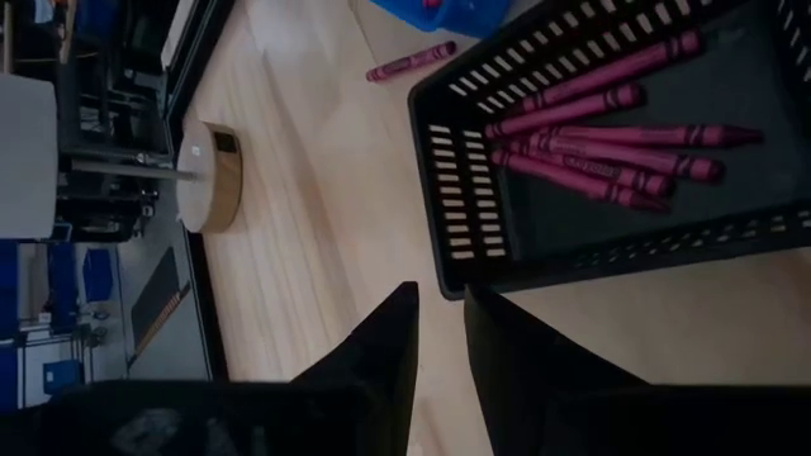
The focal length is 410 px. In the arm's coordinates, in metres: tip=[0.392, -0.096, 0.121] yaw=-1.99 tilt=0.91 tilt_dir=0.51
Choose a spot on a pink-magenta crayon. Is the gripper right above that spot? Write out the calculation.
Pink-magenta crayon: at (624, 96)
Going straight down, the gripper lands at: (614, 296)
Gap right in the image ≈ 0.015 m
Gap up in the image ≈ 0.091 m
Image right, in the arm's axes = (cos(yaw), sin(yaw)) = (cos(-1.99), sin(-1.99)) = (-0.407, -0.913)
Image up, in the arm's axes = (-sin(yaw), cos(yaw)) = (0.913, -0.407)
Move = gap right × image right + gap up × image up = 0.015 × (-0.407, -0.913) + 0.091 × (0.913, -0.407) = (0.077, -0.051) m
New position = tip + move = (0.392, -0.096) + (0.077, -0.051) = (0.469, -0.147) m
Length of the move = √(0.077² + (-0.051)²) = 0.092 m
Lined up (within 0.02 m)? 0.092 ≥ 0.02, so no
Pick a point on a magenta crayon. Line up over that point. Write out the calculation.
Magenta crayon: at (437, 52)
Going straight down, the gripper lands at: (614, 296)
Gap right in the image ≈ -0.094 m
Gap up in the image ≈ 0.160 m
Image right, in the arm's axes = (cos(yaw), sin(yaw)) = (cos(-1.99), sin(-1.99)) = (-0.407, -0.913)
Image up, in the arm's axes = (-sin(yaw), cos(yaw)) = (0.913, -0.407)
Move = gap right × image right + gap up × image up = -0.094 × (-0.407, -0.913) + 0.160 × (0.913, -0.407) = (0.184, 0.021) m
New position = tip + move = (0.392, -0.096) + (0.184, 0.021) = (0.576, -0.075) m
Length of the move = √(0.184² + 0.021²) = 0.185 m
Lined up before the move (within 0.02 m)? 0.185 ≥ 0.02, so no
